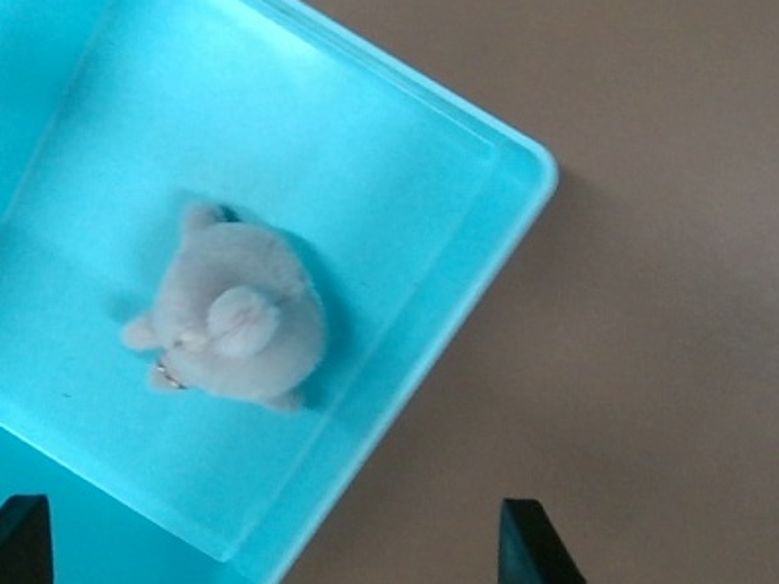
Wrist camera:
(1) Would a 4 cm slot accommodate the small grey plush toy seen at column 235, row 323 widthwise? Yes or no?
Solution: no
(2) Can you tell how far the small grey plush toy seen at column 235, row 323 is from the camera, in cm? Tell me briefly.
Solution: Depth: 34.7 cm.
